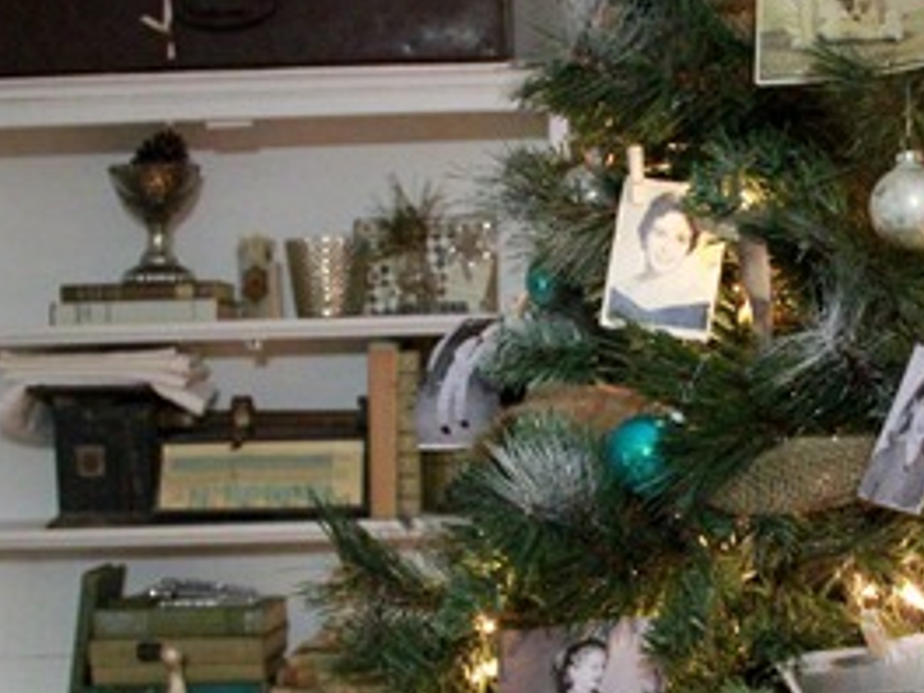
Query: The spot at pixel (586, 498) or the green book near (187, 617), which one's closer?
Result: The spot at pixel (586, 498).
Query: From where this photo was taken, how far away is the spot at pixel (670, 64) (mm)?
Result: 1328 millimeters.
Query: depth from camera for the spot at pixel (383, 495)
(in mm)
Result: 2199 millimeters.
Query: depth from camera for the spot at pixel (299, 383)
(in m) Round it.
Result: 2.32 meters.
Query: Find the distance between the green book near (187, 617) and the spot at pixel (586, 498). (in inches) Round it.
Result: 41 inches.
